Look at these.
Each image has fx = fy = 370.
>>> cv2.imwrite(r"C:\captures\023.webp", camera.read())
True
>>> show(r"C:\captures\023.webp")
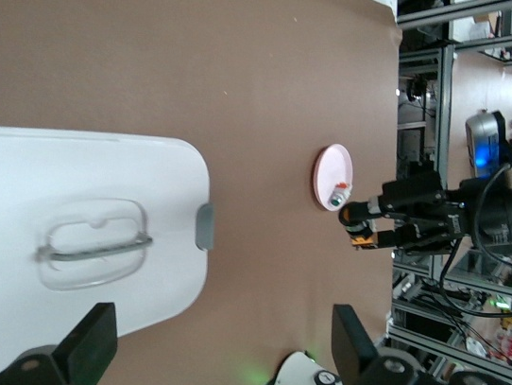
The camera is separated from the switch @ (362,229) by nineteen inches.
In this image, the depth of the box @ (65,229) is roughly fourteen inches.
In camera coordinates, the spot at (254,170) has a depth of thirty-one inches.
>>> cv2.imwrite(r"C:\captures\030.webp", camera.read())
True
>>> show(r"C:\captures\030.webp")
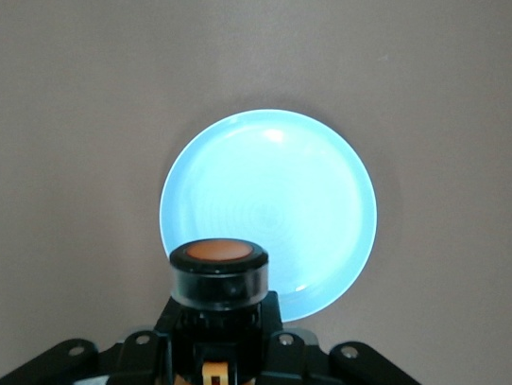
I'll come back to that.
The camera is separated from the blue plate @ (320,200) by thirteen inches.
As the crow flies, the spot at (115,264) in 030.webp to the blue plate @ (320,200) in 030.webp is eight inches.
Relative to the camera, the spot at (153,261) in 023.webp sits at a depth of eighteen inches.
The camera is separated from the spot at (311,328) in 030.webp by fourteen inches.
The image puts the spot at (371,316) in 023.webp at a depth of fifty-three inches.
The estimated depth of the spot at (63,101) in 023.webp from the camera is nineteen inches.
